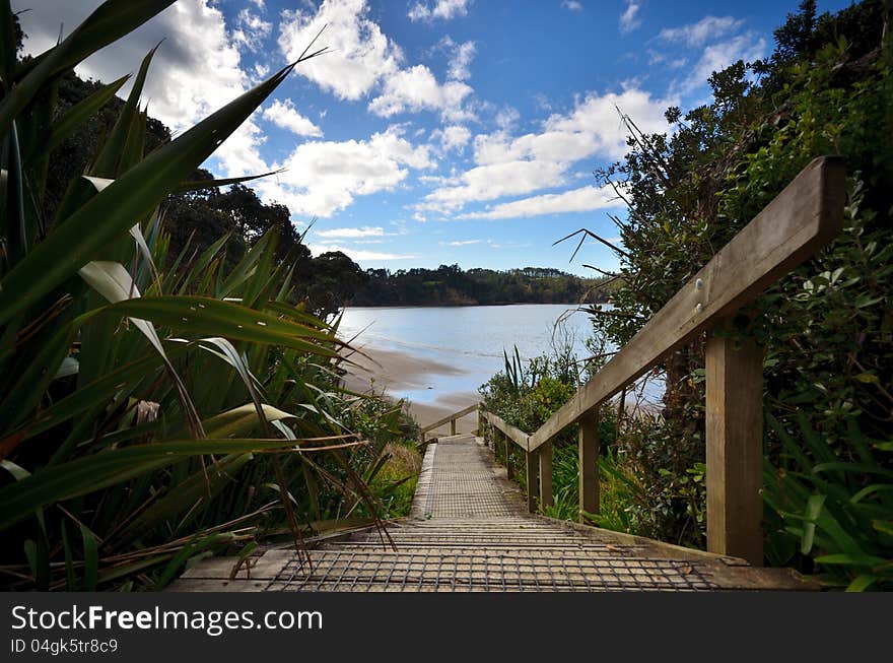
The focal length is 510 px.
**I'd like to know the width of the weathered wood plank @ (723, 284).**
Roughly 0.17 metres.

